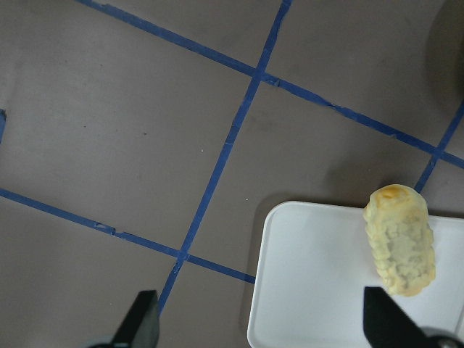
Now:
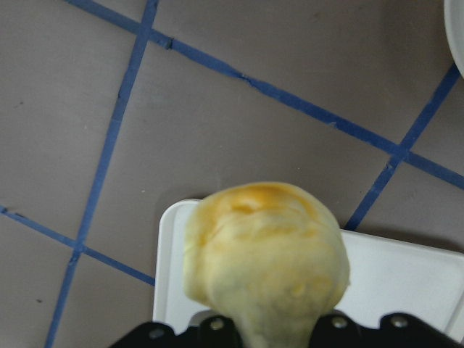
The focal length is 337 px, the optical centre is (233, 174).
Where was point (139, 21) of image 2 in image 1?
[255, 67]
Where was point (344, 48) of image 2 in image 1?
[401, 83]
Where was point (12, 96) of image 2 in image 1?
[136, 128]
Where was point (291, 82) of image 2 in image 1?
[365, 107]
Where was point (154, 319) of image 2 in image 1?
[251, 311]
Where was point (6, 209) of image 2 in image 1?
[115, 230]
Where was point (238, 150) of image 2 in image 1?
[325, 160]
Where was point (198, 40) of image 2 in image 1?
[299, 80]
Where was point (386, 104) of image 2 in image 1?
[428, 119]
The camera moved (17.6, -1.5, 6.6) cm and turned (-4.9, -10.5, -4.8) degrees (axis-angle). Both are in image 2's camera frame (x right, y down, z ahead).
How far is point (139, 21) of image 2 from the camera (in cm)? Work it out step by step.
In image 1: (255, 67)
Lens distortion: small
With the camera's turn undone = (255, 67) rotated by (4.9, 10.5, 4.8) degrees = (331, 35)
Shift in x = 331 - 139 = 192 px
Pixels from centre = 331 - 233 = 98 px
Depth = (focal length × move right - pixels from centre × move ahead) / shift = (337 × 17.6 - 98 × 6.6) / 192 = (5931.2 - 646.8) / 192 = 5284.4 / 192 = 27.5 cm
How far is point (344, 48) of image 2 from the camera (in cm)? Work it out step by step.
In image 1: (401, 83)
Lens distortion: small
With the camera's turn undone = (401, 83) rotated by (4.9, 10.5, 4.8) degrees = (503, 57)
Shift in x = 503 - 344 = 159 px
Pixels from centre = 503 - 233 = 270 px
Depth = (focal length × move right - pixels from centre × move ahead) / shift = (337 × 17.6 - 270 × 6.6) / 159 = (5931.2 - 1782) / 159 = 4149.2 / 159 = 26.1 cm
